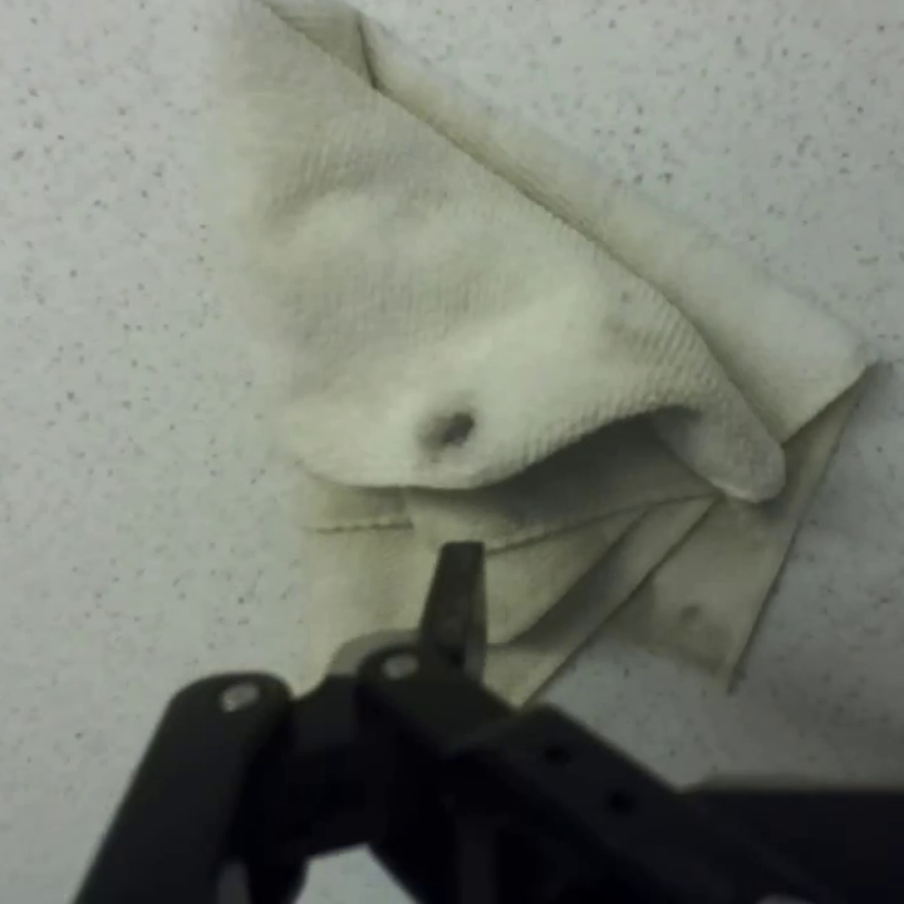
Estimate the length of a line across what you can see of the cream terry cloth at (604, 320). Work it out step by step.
Actual span ≈ 12.3 cm
Edges: (281, 362), (799, 296)
Apparent span = sqrt((799 - 281)^2 + (362 - 296)^2) = 522 px
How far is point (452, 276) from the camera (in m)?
0.199
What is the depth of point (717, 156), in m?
0.220
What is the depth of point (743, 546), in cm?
24.4
